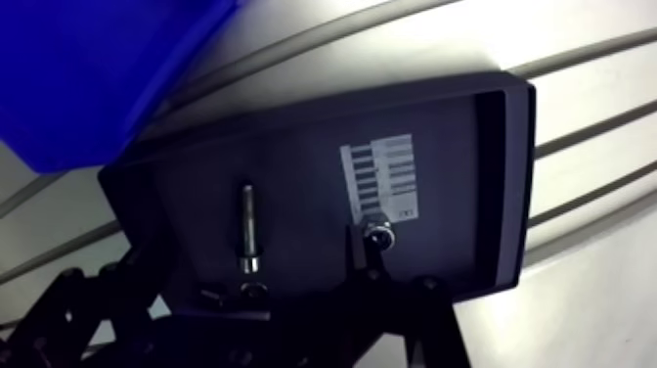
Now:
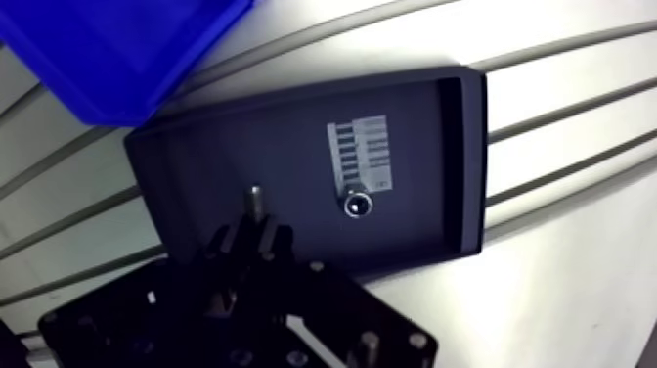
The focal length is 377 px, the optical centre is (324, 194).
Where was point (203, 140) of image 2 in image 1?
[193, 167]
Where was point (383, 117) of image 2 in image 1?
[409, 137]
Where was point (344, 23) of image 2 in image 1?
[358, 21]
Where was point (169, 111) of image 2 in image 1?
[152, 133]
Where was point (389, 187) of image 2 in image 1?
[415, 216]
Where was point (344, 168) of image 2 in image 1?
[361, 197]
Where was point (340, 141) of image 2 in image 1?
[356, 166]
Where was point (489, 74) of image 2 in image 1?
[533, 81]
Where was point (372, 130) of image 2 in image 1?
[396, 152]
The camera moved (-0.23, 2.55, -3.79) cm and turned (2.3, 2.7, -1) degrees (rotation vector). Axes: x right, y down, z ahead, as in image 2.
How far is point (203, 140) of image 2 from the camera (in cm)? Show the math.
Match in image 1: (193, 167)
Lens distortion: small
Without the rotation = (193, 167) rotated by (-2.3, -2.7, 1) degrees = (173, 179)
Disparity in y = 179 - 140 = 39 px
Pixels from centre = 179 - 194 = -15 px
Depth = (focal length × move down - pixels from centre × move ahead) / disparity = (377 × 2.55 - (-15) × (-3.79)) / 39 = (961.35 - 56.85) / 39 = 904.5 / 39 = 23.2 cm
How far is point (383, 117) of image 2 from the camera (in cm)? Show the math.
Match in image 1: (409, 137)
Lens distortion: small
Without the rotation = (409, 137) rotated by (-2.3, -2.7, 1) degrees = (391, 154)
Disparity in y = 154 - 117 = 37 px
Pixels from centre = 154 - 194 = -40 px
Depth = (focal length × move down - pixels from centre × move ahead) / disparity = (377 × 2.55 - (-40) × (-3.79)) / 37 = (961.35 - 151.6) / 37 = 809.75 / 37 = 21.9 cm
